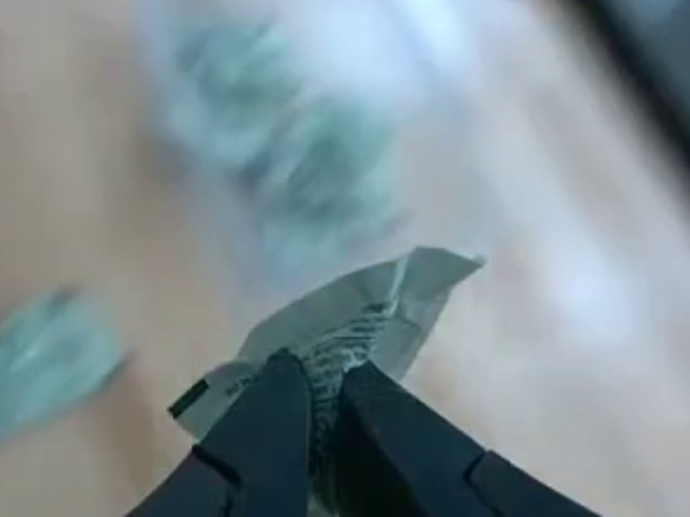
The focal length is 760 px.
[request] Which has the larger depth value, pixel (x=335, y=462) or pixel (x=681, y=485)?
[reply] As for pixel (x=335, y=462) and pixel (x=681, y=485), the farther away is pixel (x=681, y=485).
[request] Please tell me whether pixel (x=597, y=181) or pixel (x=157, y=335) is farther from the camera.
[reply] Between pixel (x=597, y=181) and pixel (x=157, y=335), the more distant from the lens is pixel (x=597, y=181).
[request] Which object, pixel (x=146, y=160) or pixel (x=613, y=178), has more distance to the camera?
[reply] Of pixel (x=146, y=160) and pixel (x=613, y=178), the camera is farther from pixel (x=613, y=178).
[request] depth from camera for pixel (x=73, y=513)
Round it.
[reply] Along the camera's viewing axis, pixel (x=73, y=513) is 19cm out.
